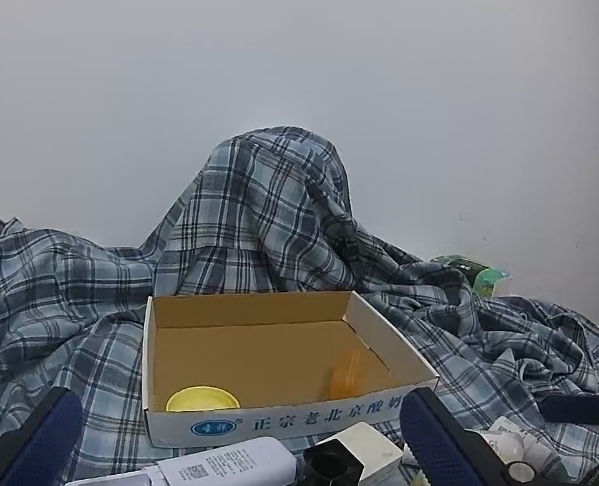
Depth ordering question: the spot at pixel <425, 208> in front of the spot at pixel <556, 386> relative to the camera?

No

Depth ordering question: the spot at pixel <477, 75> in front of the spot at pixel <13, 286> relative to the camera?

No

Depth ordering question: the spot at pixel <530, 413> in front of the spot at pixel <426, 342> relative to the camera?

Yes

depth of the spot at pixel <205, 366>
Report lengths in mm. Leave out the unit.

346

